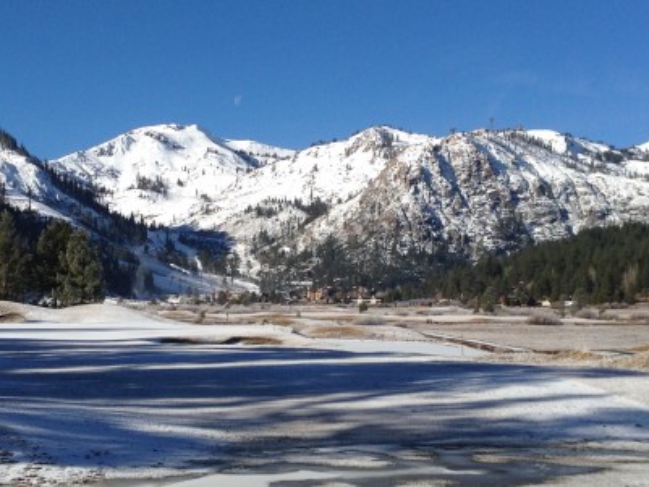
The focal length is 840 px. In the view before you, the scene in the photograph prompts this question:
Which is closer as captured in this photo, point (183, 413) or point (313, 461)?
point (313, 461)

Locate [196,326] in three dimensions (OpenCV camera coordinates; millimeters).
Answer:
(-10584, 6843, 68945)

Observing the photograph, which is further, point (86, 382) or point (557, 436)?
point (86, 382)

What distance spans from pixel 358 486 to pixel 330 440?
4.71 m

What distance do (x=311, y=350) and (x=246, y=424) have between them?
24826mm

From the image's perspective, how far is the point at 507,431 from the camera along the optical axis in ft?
63.4

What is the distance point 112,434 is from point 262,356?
71.6 feet

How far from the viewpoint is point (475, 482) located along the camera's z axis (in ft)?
43.8

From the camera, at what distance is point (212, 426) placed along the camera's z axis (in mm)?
18699

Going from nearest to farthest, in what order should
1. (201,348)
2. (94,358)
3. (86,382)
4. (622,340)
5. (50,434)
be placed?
(50,434), (86,382), (94,358), (201,348), (622,340)

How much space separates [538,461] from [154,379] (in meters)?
15.5

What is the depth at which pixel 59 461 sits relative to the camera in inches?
528

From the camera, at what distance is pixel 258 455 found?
15361 millimetres

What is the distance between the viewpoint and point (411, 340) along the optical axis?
57493 millimetres

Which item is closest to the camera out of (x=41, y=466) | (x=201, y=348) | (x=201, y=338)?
(x=41, y=466)

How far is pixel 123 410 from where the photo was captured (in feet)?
65.2

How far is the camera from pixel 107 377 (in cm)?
2775

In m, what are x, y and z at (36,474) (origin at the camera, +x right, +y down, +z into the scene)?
(-4.38, 3.52, 12.53)

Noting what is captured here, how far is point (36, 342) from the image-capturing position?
45.5m

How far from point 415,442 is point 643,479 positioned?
4.90m

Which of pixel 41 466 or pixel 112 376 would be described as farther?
pixel 112 376

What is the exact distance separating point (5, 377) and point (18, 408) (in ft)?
28.7

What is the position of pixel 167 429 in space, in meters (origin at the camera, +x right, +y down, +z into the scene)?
(-3.30, 3.91, 17.46)
